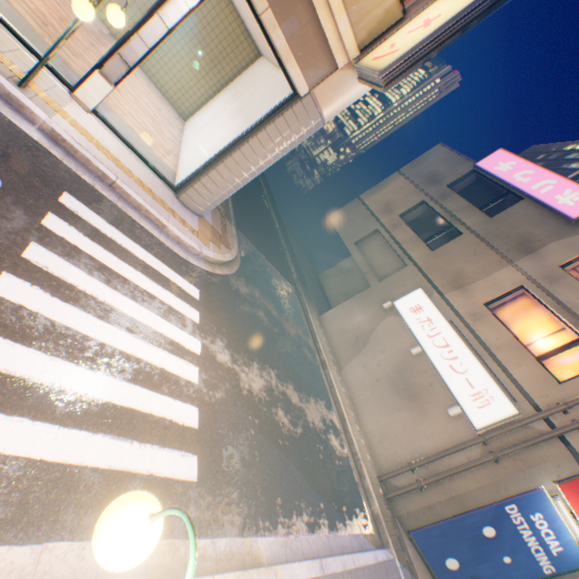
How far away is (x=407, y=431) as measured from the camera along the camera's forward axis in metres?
11.1

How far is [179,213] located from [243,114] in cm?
392

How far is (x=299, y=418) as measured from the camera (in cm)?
811

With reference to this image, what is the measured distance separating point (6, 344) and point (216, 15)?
45.6 feet

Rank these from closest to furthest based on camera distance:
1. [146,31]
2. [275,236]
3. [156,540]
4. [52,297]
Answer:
[156,540] < [52,297] < [146,31] < [275,236]

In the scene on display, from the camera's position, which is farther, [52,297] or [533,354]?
[533,354]

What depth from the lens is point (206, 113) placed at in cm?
1241

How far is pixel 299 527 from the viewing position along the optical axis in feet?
18.5

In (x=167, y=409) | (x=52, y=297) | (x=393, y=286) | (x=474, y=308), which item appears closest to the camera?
(x=52, y=297)

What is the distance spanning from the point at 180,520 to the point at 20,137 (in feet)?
20.6

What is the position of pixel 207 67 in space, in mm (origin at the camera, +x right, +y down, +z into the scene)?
(-3476, -9350, 12303)

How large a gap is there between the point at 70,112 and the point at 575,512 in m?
16.7

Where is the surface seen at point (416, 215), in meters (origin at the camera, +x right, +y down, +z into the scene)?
(7.74, -4.51, 17.75)

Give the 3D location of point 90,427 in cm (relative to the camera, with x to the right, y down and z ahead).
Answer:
(-230, 159, 336)

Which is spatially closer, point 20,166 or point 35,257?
point 35,257

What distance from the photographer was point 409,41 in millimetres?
5585

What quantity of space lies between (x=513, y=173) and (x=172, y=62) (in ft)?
54.4

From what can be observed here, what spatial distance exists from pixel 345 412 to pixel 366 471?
2.01 metres

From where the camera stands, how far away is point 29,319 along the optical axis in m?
3.41

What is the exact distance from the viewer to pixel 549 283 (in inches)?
443

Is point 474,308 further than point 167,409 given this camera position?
Yes

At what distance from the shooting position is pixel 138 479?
3.52 metres

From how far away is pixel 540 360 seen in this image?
10576mm
